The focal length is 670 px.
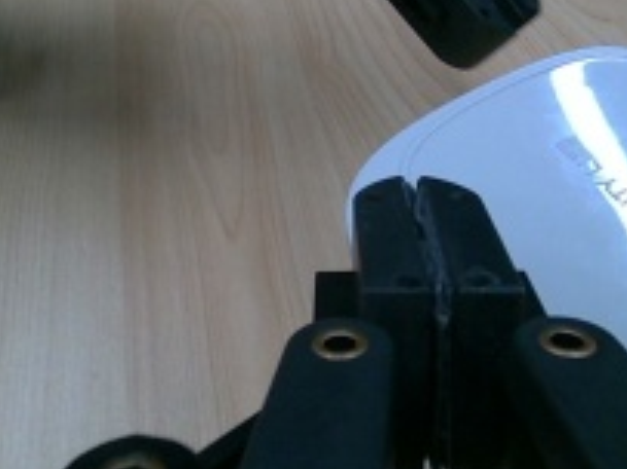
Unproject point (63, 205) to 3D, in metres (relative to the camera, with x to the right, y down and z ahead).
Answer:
(-0.102, -0.013, 0.282)

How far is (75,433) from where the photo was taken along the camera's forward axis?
0.727 feet

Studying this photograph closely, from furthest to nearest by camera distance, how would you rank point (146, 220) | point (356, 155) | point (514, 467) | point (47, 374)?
point (356, 155), point (146, 220), point (47, 374), point (514, 467)

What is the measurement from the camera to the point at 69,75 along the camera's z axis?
1.096 ft

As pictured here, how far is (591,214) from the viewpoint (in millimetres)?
127

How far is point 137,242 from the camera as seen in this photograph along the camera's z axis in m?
0.270

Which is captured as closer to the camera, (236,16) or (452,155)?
(452,155)

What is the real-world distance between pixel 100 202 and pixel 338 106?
119 millimetres

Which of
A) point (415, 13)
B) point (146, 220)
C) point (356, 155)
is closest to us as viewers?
point (415, 13)

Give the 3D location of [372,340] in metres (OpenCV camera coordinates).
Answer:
(0.006, 0.011, 0.072)

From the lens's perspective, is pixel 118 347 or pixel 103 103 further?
pixel 103 103

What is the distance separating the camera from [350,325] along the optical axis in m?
0.075

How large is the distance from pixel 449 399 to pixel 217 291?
7.21 inches

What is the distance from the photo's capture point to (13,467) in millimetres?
215

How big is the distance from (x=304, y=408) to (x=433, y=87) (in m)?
0.292

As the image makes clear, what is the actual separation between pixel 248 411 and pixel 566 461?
0.581 feet

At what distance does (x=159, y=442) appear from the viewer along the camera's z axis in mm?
63

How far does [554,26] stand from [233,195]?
8.50 inches

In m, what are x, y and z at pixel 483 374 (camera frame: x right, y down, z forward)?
(0.020, 0.016, 0.079)

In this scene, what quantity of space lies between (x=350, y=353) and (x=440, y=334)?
14 mm

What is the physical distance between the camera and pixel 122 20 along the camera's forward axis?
36.5 cm

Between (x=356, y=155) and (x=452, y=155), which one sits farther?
(x=356, y=155)

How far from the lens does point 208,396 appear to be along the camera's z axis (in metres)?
0.229
